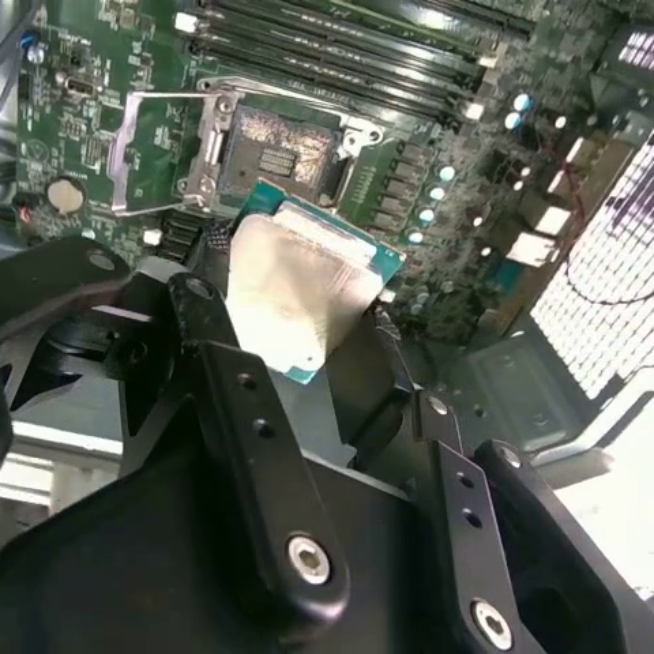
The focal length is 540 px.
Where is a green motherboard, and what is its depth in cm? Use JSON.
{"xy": [375, 108], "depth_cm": 28.5}
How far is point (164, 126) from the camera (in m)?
0.29
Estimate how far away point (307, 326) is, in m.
0.15
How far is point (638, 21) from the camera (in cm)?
24.2
